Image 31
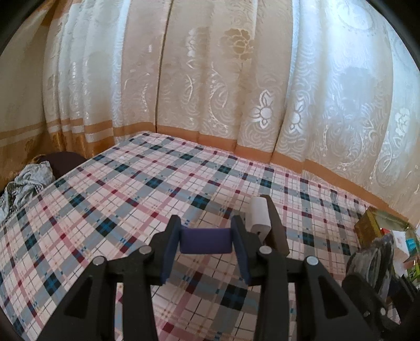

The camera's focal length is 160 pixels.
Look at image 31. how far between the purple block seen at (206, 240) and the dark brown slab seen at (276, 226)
about 0.103 metres
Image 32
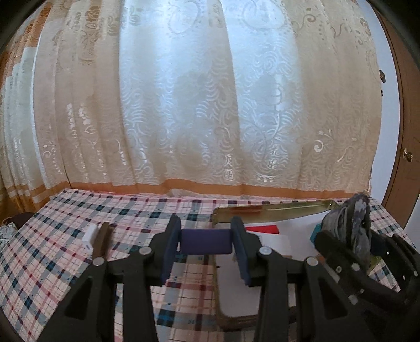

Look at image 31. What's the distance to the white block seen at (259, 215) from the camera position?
about 0.169 metres
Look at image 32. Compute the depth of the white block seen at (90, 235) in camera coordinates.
about 0.220 metres
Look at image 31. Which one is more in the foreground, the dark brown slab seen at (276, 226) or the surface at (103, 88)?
the dark brown slab seen at (276, 226)
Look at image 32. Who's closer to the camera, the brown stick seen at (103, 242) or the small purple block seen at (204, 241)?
the small purple block
